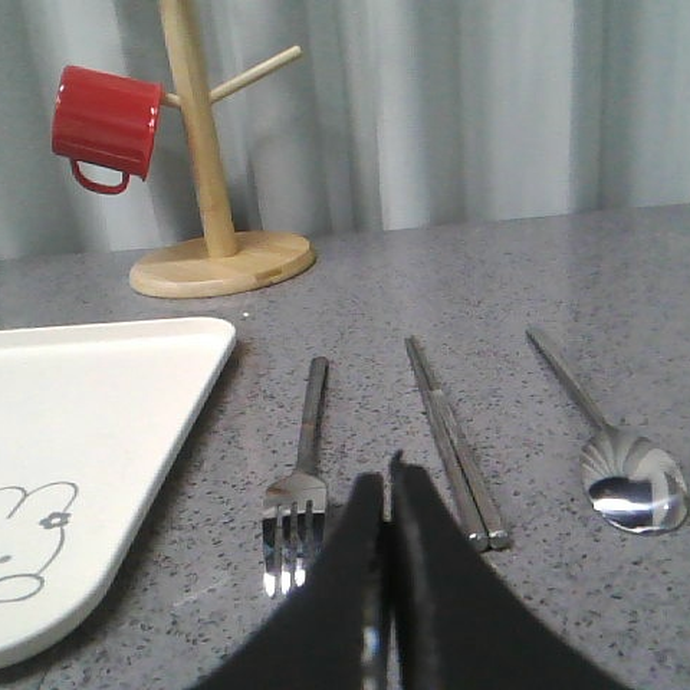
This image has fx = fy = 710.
Is the spoon @ 614,454 on the left or right of the gripper as seen in the photo?
I'm going with right.
Straight-line distance, gripper fingertips to the tray @ 52,430? A rough figure will do.
289 millimetres.
Relative to my gripper, is the silver fork @ 301,475 on the left or the right?
The answer is left.
